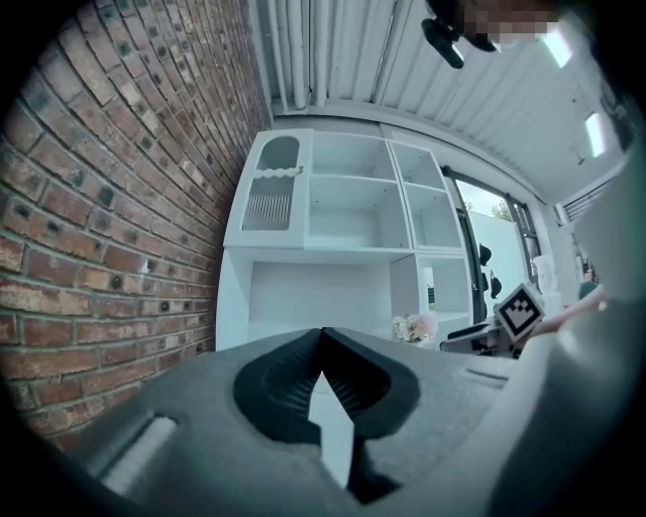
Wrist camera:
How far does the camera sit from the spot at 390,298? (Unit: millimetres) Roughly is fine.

759 millimeters.

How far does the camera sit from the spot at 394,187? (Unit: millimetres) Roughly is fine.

612 millimeters.

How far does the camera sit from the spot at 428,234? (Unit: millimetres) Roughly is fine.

755 millimeters.

